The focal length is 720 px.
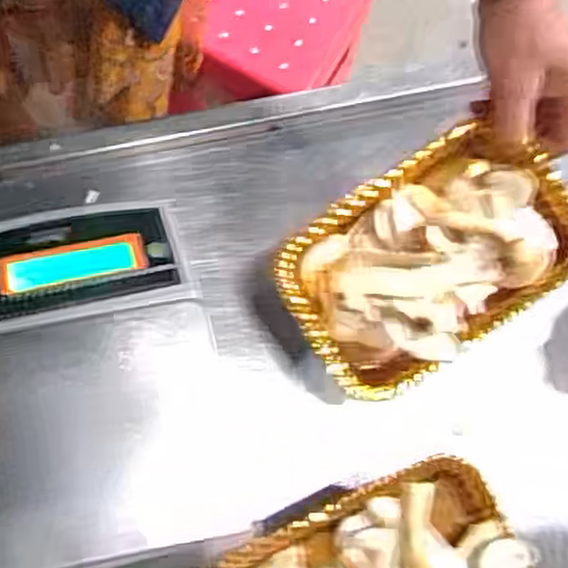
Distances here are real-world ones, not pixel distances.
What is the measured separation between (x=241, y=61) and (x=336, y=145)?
296 millimetres

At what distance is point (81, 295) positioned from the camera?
478mm

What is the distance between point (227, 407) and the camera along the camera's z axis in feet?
1.854

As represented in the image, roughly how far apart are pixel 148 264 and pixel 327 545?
210 mm

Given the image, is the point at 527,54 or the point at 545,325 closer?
the point at 527,54

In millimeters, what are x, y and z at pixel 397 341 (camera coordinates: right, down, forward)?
(68, 35, 468)

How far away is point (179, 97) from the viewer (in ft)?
2.727

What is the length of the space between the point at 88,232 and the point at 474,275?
262 millimetres

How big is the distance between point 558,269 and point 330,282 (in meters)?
0.143

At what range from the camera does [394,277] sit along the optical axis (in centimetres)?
49.9

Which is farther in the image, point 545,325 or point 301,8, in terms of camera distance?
point 301,8

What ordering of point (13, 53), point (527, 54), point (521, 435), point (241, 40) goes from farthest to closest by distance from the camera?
1. point (241, 40)
2. point (13, 53)
3. point (521, 435)
4. point (527, 54)

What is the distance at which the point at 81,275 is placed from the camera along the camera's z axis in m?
0.474

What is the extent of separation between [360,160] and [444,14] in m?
0.749

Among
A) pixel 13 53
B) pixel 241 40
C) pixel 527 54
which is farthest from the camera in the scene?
pixel 241 40

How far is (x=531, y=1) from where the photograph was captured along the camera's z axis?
438 millimetres

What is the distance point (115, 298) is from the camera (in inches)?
19.15

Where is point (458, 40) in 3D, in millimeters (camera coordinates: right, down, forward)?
(281, -403, 1207)

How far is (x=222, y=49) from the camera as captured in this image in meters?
0.831

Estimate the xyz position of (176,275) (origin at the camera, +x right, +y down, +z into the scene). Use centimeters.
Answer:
(-7.4, -0.6, 48.5)

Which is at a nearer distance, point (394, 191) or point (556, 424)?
point (394, 191)

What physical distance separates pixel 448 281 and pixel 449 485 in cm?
12.9

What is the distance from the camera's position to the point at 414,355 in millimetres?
473
